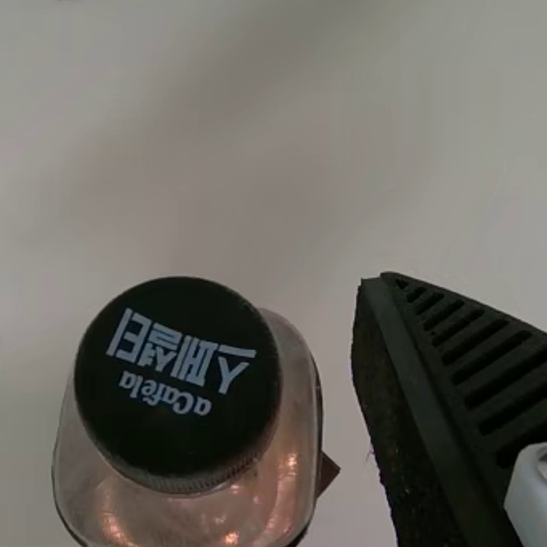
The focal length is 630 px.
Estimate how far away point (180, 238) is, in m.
0.316
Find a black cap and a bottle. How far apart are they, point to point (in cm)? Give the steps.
Black cap: pixel (175, 368), depth ≈ 11.6 cm
Bottle: pixel (186, 454), depth ≈ 11.0 cm
Offset in the image plane ≈ 1.4 cm
Depth offset = 11.6 - 11.0 = 0.6 cm
Total distance = sqrt(offset in the image plane^2 + depth offset^2) = sqrt(1.4^2 + 0.6^2) = 1.5 cm
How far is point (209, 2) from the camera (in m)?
0.392
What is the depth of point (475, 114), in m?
0.349
